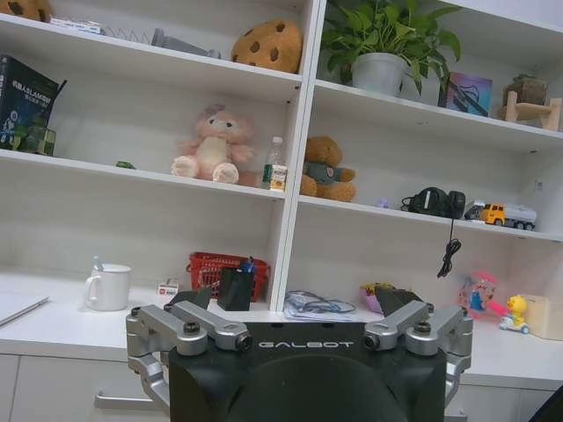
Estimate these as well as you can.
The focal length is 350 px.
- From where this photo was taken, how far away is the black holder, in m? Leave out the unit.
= 0.943
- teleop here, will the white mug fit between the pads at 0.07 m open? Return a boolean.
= False
